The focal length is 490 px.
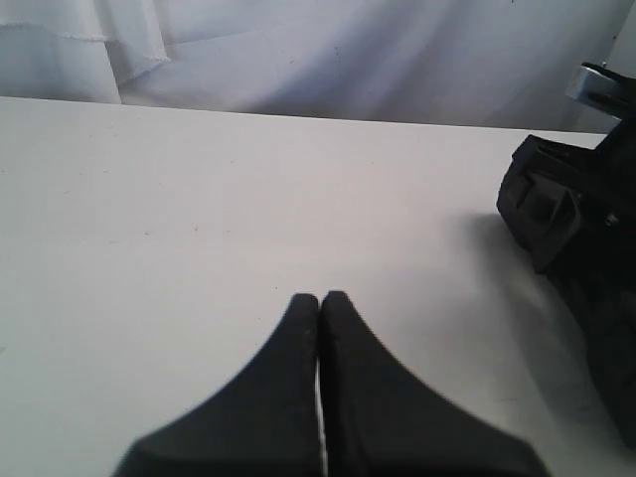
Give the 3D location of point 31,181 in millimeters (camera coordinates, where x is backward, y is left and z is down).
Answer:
(-510, 294, -36)

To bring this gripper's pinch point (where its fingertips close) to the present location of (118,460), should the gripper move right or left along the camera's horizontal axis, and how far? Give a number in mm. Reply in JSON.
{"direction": "left", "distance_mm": 110}

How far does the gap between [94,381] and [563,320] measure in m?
0.337

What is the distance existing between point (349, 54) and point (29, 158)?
50.1 cm

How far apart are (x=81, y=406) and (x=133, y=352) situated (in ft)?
0.151

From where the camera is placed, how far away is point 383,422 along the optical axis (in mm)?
63

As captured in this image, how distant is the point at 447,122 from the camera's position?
2.973 ft

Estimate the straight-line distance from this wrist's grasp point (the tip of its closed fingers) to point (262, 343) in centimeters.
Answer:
23.5

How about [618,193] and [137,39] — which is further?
[137,39]

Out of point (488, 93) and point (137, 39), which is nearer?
point (137, 39)

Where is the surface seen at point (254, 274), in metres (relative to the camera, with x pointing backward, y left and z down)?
(-0.405, 0.051, 0.048)

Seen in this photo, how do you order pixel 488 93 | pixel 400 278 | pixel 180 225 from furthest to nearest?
pixel 488 93
pixel 180 225
pixel 400 278

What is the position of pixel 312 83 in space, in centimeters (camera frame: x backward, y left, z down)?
(-83.5, 0.6, -22.6)

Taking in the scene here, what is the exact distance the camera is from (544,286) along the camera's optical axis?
410 mm

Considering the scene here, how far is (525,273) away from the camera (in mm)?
423

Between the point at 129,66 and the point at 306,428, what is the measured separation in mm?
868

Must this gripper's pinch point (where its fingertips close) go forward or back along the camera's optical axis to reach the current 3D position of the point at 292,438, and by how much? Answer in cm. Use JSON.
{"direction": "back", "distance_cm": 6.2}

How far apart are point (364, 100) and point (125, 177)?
47.2cm

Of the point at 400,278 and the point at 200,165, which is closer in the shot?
the point at 400,278

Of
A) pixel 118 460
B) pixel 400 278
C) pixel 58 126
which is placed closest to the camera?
pixel 118 460

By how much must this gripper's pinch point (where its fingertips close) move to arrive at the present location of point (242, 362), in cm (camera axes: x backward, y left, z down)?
(-21.1, 5.1, 6.6)

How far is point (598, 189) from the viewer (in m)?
0.320

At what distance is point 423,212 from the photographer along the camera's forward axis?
0.497 metres

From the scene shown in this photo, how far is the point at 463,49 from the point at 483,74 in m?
0.060

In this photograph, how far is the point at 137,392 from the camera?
1.009ft

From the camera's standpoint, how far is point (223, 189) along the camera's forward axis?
1.694 feet

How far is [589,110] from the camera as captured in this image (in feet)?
2.875
